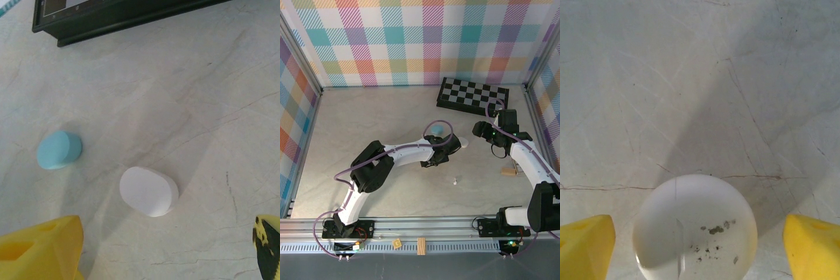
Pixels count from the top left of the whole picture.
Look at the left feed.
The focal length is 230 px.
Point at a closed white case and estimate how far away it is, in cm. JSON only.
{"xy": [149, 190], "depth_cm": 21.6}
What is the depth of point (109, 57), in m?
0.292
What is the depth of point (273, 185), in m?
0.194
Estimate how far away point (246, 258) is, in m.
0.196
